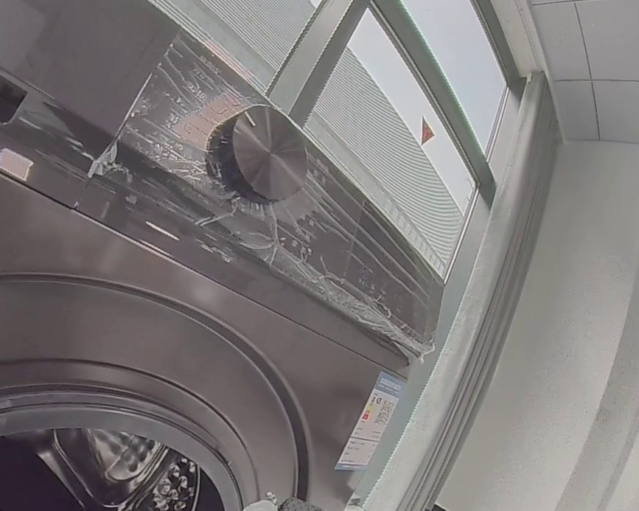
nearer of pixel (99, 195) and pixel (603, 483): Pixel (99, 195).
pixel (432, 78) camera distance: 1.66 m.
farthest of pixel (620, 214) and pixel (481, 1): Pixel (620, 214).
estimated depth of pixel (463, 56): 1.88 m.
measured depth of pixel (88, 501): 0.44 m.
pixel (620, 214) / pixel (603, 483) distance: 1.66 m.
